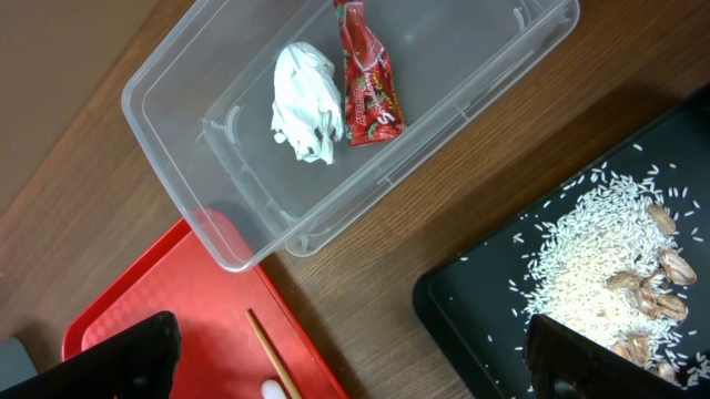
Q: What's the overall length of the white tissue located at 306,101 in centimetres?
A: About 10.0 centimetres
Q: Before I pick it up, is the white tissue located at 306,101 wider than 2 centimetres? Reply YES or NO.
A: YES
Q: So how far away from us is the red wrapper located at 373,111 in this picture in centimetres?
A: About 30.2 centimetres
